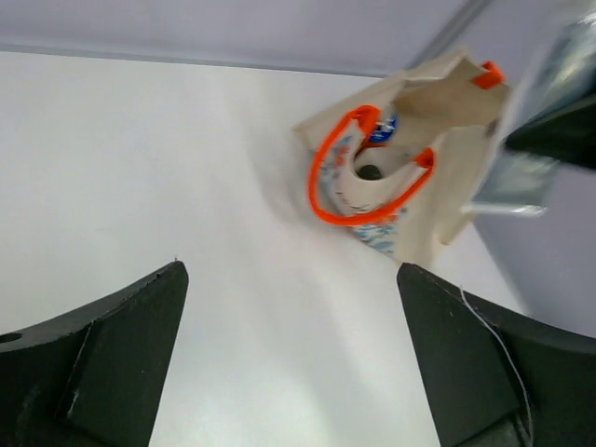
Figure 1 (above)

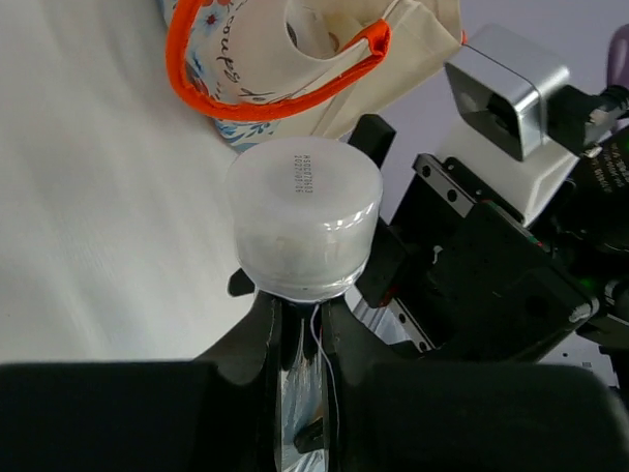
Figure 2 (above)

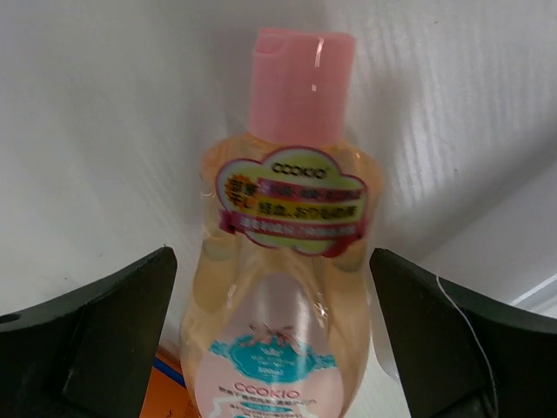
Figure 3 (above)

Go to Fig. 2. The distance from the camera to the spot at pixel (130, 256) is 32 centimetres.
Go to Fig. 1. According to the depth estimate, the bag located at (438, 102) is 62 centimetres from the camera.
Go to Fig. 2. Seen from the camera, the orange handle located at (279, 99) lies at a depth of 33 centimetres.
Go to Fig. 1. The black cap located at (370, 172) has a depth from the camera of 50 centimetres.
